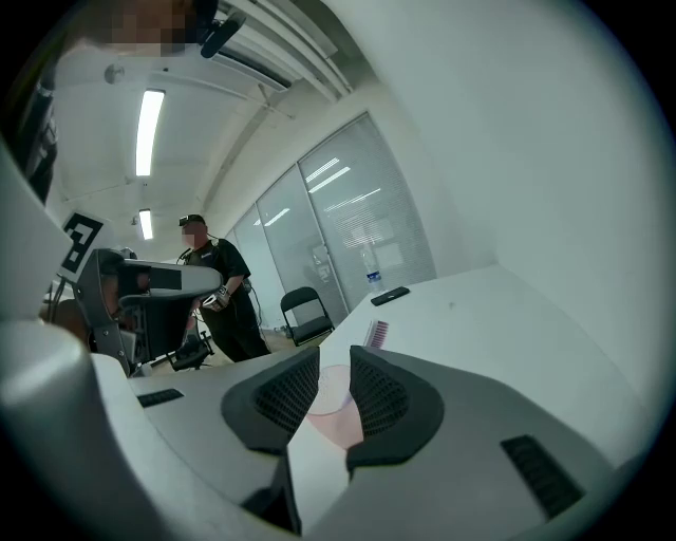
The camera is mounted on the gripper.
ok so pixel (x=367, y=239) and pixel (x=265, y=336), which one is further away from the camera in this shot
Answer in a sentence.
Of pixel (x=367, y=239) and pixel (x=265, y=336), the one sitting further away is pixel (x=265, y=336).
Could you tell me how far apart pixel (x=405, y=232) and pixel (x=300, y=291) really are? Answer in a sentence.
Taking depth into account, pixel (x=405, y=232) and pixel (x=300, y=291) are 1.30 meters apart.
Pixel (x=340, y=135): less than 3 meters from camera? Yes or no?
Yes
does pixel (x=267, y=183) exceed 3 meters in distance from the camera
Yes or no?
No
Which one's further back, pixel (x=405, y=232) or pixel (x=319, y=267)? Answer in a sentence.
Comparing pixel (x=319, y=267) and pixel (x=405, y=232), the more distant object is pixel (x=319, y=267).
Work out how far pixel (x=340, y=135) is from pixel (x=267, y=183). Answer in a sentence.
The Euclidean distance from pixel (x=340, y=135) to pixel (x=267, y=183) measures 1.36 meters.
Depth estimate for pixel (x=300, y=291), please. Answer in a sentence.
The camera's distance to pixel (x=300, y=291) comes out to 1.81 meters.
